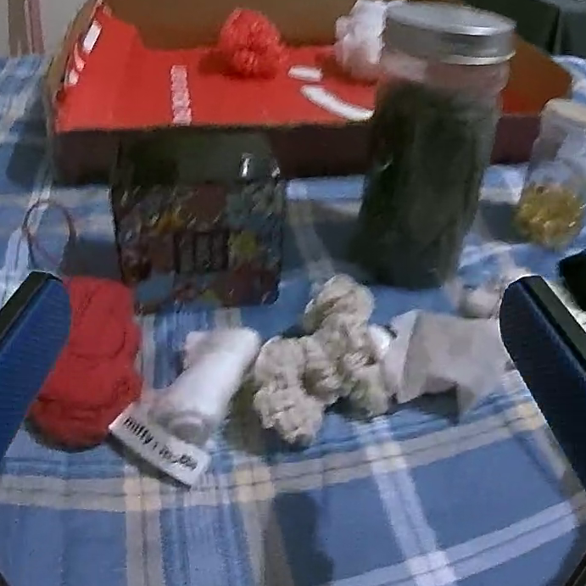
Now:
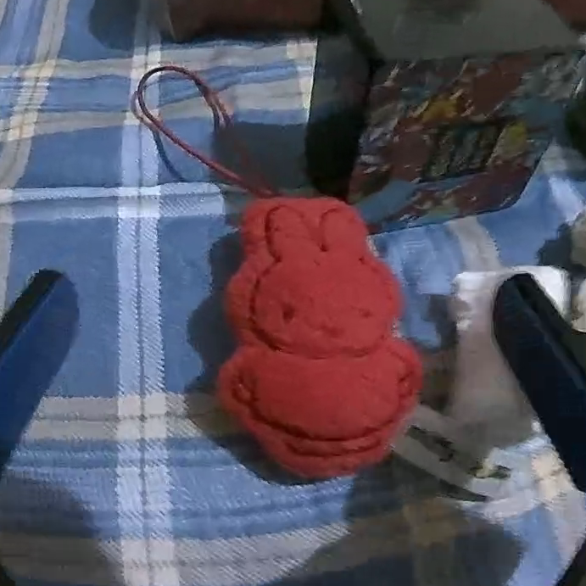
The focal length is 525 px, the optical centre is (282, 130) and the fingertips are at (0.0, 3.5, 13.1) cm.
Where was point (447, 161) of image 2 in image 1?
[191, 260]
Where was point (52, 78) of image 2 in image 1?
out of view
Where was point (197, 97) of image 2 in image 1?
[62, 221]
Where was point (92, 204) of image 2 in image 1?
out of view
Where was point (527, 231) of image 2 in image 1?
[276, 319]
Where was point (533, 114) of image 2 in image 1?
[253, 226]
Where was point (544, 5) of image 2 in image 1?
[268, 148]
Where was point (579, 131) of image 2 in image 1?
[361, 247]
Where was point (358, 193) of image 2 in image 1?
[133, 279]
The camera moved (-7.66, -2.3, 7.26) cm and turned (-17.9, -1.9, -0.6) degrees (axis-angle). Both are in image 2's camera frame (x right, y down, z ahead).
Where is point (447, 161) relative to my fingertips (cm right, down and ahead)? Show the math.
In image 1: (191, 260)
Lens distortion: small
Corrected for the turn = (191, 260) rotated by (17.9, 1.9, 0.6) degrees = (211, 92)
Shift in x = 211 - 447 = -236 px
Pixels from centre = 211 - 282 = -71 px
Depth = (focal length · move right - pixels from centre · move ahead) / shift = (525 · (-7.66) - (-71) · 7.26) / (-236) = (-4021.5 - (-515.46)) / (-236) = -3506.04 / (-236) = 14.9 cm
Right of the camera ≈ 4.8 cm
Down from the camera ≈ 0.9 cm
From the fingertips = (right, down, depth) - fingertips = (4.8, 0.9, 14.9) - (0.0, 3.5, 13.1) = (4.8, -2.6, 1.8) cm
Between the fingers? no
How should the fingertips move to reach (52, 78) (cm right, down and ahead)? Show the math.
In image 1: out of view, so can't triangulate
Depth ≈ 20.3 cm
Right of the camera ≈ -9.6 cm
Down from the camera ≈ -2.2 cm
From the fingertips = (right, down, depth) - fingertips = (-9.6, -2.2, 20.3) - (0.0, 3.5, 13.1) = (-9.6, -5.7, 7.2) cm
Between the fingers? no
